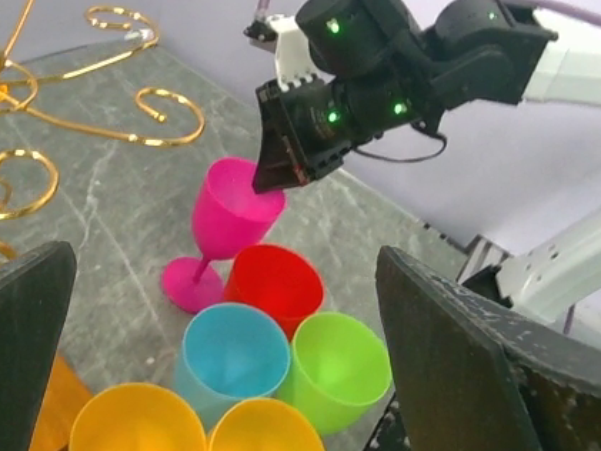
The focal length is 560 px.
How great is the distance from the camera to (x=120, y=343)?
57.3 centimetres

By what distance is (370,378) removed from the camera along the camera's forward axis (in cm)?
48.5

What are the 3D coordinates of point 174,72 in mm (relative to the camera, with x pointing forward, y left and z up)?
(969, 225, 275)

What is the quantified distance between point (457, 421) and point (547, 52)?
36.6 centimetres

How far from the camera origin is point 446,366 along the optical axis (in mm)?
111

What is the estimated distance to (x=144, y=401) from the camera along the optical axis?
1.271 ft

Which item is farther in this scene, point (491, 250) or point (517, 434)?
point (491, 250)

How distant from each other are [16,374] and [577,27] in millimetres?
436

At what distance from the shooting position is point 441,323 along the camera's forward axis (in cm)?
11.3

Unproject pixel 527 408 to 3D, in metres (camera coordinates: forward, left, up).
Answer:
(0.082, -0.031, -0.025)

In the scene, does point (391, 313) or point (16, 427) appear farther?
point (391, 313)

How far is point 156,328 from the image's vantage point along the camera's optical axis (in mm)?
601

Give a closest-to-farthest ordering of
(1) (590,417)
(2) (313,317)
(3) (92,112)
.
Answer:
(1) (590,417) → (2) (313,317) → (3) (92,112)

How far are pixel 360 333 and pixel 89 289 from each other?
0.306m

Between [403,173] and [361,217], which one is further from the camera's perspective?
[403,173]

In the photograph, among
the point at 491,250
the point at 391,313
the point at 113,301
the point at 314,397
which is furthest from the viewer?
the point at 491,250

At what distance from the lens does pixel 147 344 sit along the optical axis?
22.96 inches

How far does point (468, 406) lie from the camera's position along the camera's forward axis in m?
0.101

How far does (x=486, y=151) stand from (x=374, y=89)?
476mm

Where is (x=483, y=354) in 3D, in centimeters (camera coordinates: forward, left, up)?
(9.5, -2.9, -2.1)

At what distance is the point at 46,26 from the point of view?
83.2 cm

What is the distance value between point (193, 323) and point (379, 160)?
601 mm

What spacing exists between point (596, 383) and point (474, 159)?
2.769 feet
